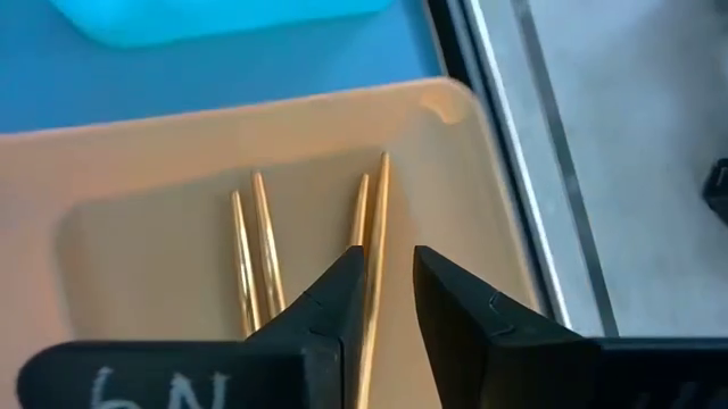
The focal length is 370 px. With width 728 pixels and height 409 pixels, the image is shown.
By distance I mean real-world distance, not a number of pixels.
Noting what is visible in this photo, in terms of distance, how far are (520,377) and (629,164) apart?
6.143 ft

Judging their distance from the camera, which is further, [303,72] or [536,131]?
[536,131]

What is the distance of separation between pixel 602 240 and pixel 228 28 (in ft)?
5.30

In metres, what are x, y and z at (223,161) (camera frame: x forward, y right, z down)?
(0.182, -0.068, -0.020)

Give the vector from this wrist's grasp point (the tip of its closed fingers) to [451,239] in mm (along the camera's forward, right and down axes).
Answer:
(97, 39, 2)

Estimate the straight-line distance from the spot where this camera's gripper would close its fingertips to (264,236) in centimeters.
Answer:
9.3

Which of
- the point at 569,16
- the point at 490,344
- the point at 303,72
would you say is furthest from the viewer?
the point at 569,16

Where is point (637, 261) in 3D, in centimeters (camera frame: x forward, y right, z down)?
(147.6, 111.3, 24.1)

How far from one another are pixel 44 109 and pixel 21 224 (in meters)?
0.05

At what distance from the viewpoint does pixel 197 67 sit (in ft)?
0.60

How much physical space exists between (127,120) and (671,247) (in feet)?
6.58

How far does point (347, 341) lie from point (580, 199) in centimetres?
160.5

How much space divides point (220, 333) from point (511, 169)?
18.0 centimetres

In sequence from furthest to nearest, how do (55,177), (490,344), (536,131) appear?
(536,131), (55,177), (490,344)

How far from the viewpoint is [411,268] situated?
0.21 m

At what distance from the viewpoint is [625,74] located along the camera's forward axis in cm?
163.3

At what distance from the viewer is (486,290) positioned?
7.7cm

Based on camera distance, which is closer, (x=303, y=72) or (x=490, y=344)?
(x=490, y=344)

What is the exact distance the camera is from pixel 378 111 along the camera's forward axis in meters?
0.20

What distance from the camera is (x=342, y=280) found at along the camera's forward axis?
81 mm

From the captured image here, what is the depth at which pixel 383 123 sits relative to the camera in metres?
0.21

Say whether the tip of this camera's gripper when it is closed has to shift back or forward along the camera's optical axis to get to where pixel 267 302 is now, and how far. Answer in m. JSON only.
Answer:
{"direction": "forward", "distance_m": 0.069}

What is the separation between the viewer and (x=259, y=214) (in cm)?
18.3

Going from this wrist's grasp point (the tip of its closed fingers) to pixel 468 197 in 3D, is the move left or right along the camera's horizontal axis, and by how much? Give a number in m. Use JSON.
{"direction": "right", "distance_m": 0.049}

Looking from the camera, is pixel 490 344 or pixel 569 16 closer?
pixel 490 344

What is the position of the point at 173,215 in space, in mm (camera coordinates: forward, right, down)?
(171, -87, 6)

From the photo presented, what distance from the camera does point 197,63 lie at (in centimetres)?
18.4
